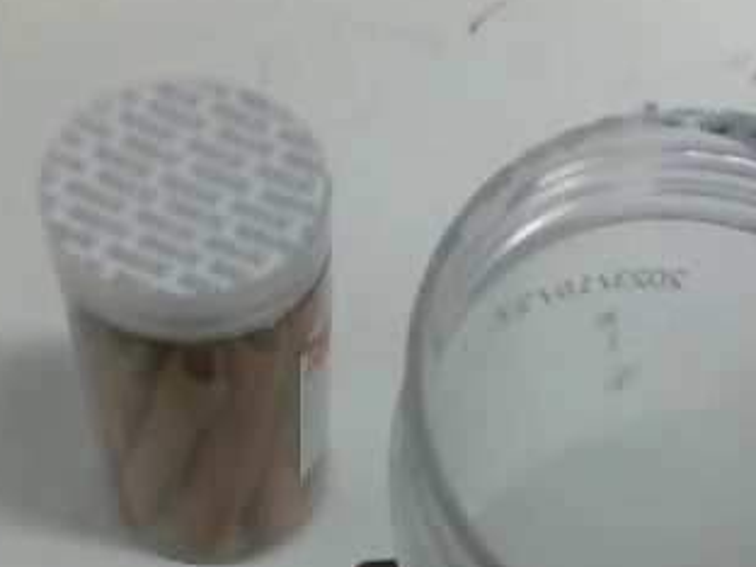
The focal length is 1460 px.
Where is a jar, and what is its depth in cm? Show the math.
Position in the image: (182, 187)
Edges: (71, 321), (328, 321)
Span in the image = 328 - 71 = 257 px
Physical span ~ 5.9 cm
Depth = focal length * physical span / span in the image = 1460 * 5.9 / 257 = 33.5 cm
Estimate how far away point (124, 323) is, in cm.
31.8
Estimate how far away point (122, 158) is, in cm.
32.5
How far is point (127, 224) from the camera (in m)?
0.316
